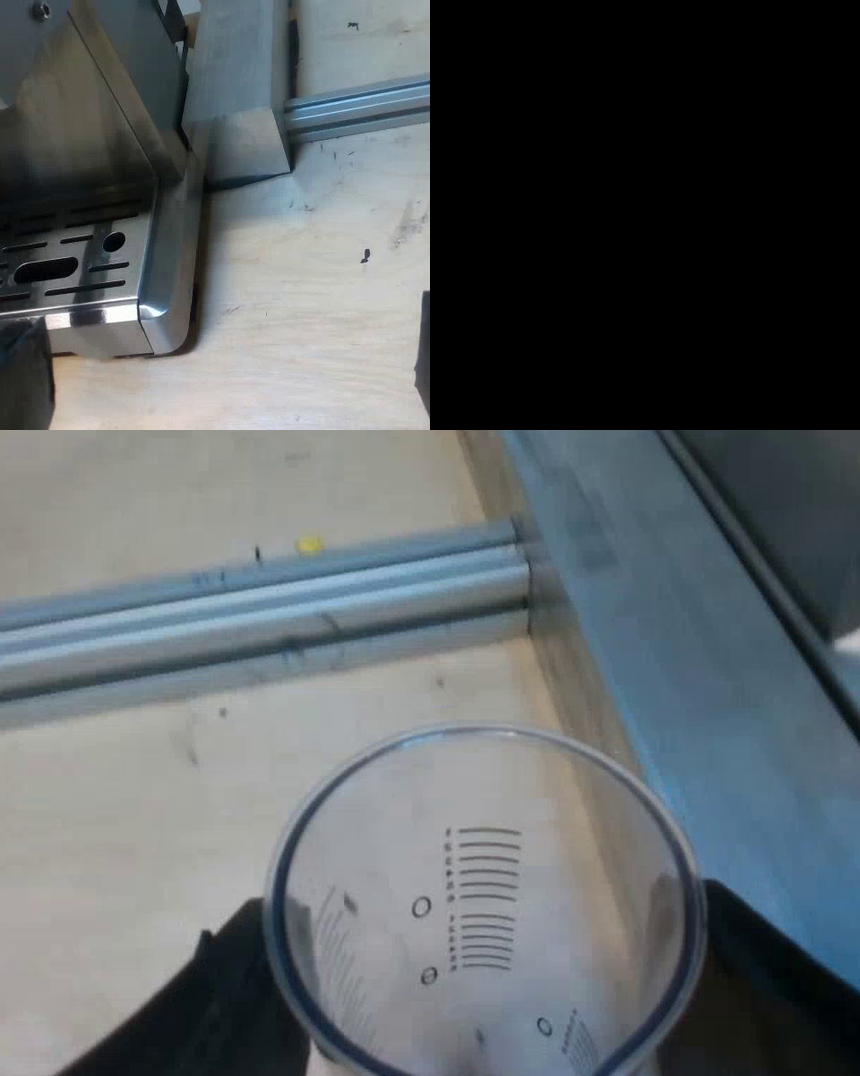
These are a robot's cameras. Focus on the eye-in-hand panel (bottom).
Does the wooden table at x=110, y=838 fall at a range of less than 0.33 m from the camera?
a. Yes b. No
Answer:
a
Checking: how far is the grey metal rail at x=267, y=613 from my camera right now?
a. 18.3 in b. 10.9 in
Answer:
b
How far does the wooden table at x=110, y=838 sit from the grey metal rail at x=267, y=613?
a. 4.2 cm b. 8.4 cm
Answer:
b
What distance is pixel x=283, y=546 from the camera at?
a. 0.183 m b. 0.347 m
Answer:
b
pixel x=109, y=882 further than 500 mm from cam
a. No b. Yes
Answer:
a
